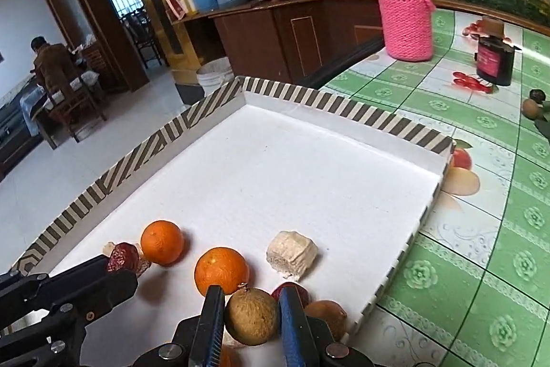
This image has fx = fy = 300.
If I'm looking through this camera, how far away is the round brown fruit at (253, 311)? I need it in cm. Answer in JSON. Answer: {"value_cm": 10.9}
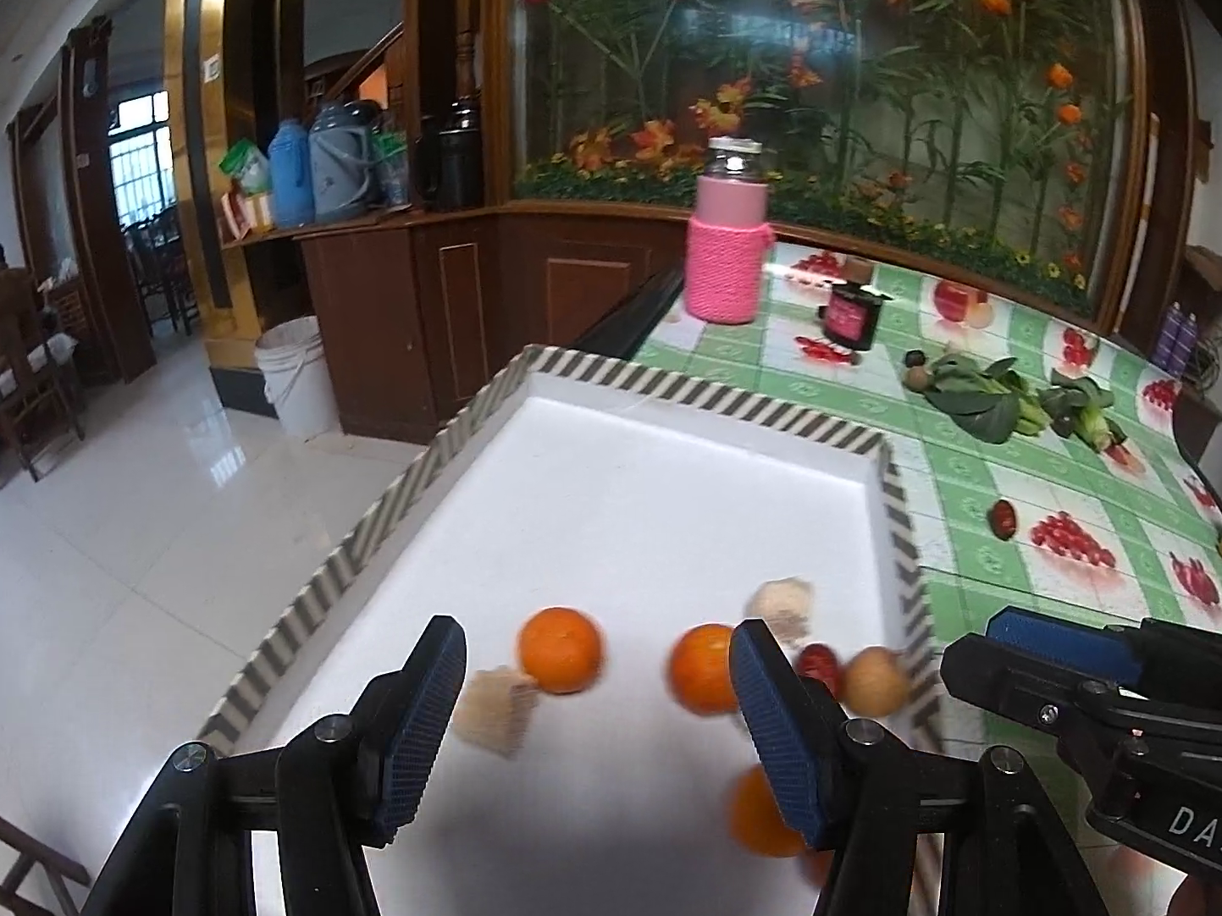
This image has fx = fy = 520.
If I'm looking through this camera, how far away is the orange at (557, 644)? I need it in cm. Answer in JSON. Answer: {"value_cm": 16.9}
